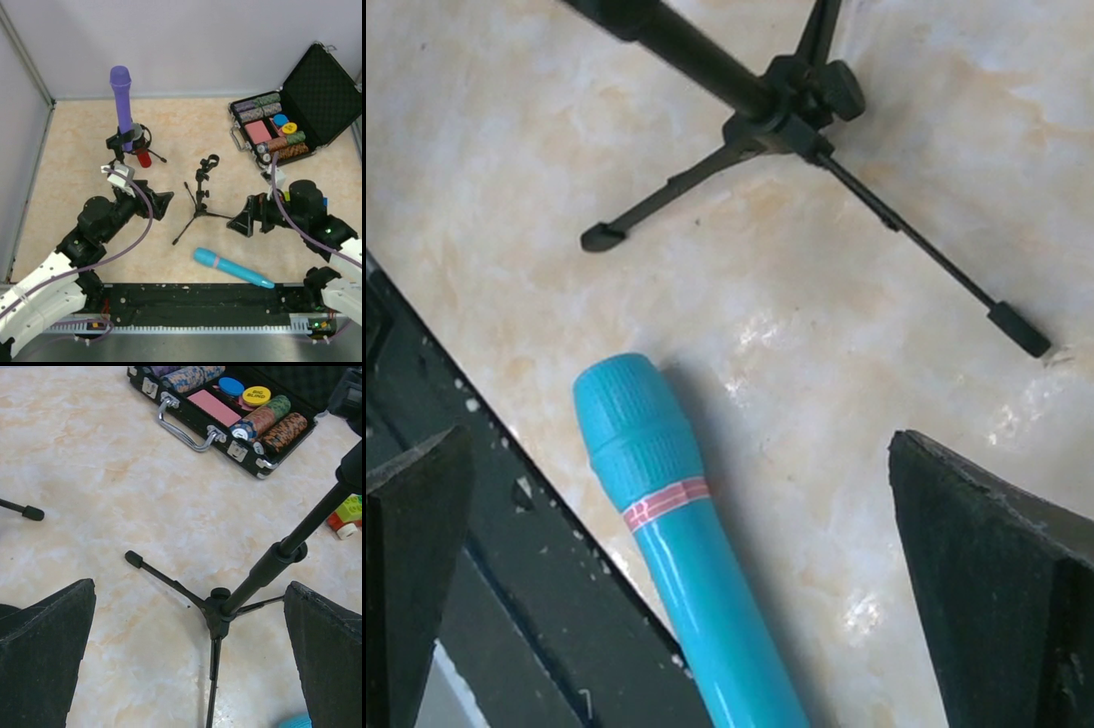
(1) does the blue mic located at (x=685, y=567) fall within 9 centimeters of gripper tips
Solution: no
